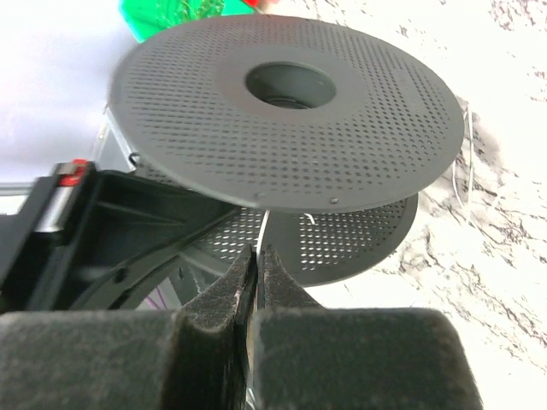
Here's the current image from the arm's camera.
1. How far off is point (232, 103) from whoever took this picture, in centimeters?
17.1 centimeters
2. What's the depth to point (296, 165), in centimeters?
14.6 centimeters
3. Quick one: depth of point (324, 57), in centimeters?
21.4 centimeters
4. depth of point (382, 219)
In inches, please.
8.3 inches
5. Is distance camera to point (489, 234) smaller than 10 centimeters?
no
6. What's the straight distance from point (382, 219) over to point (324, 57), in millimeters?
110 millimeters
